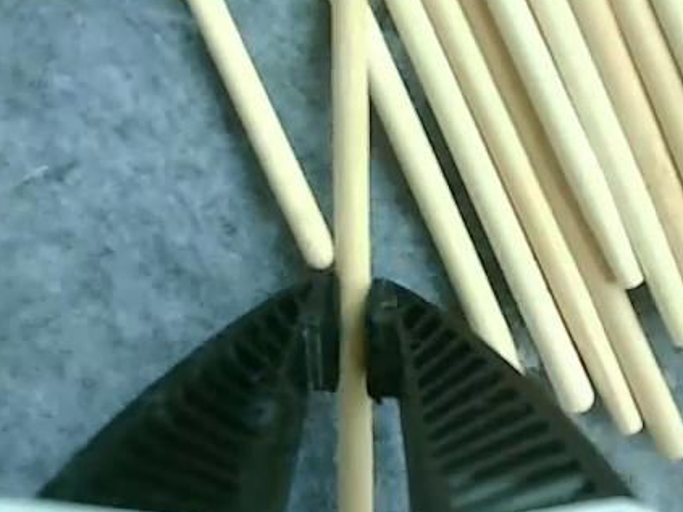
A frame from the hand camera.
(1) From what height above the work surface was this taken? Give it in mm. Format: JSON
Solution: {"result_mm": 124}
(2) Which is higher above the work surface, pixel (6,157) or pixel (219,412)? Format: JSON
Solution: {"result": "pixel (219,412)"}
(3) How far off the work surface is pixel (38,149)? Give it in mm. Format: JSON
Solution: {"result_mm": 0}
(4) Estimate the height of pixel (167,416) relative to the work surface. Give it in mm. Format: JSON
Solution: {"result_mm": 36}
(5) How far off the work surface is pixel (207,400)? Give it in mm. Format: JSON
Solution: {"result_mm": 32}
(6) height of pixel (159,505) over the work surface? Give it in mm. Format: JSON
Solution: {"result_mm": 48}
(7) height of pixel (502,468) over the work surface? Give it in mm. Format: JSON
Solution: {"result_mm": 41}
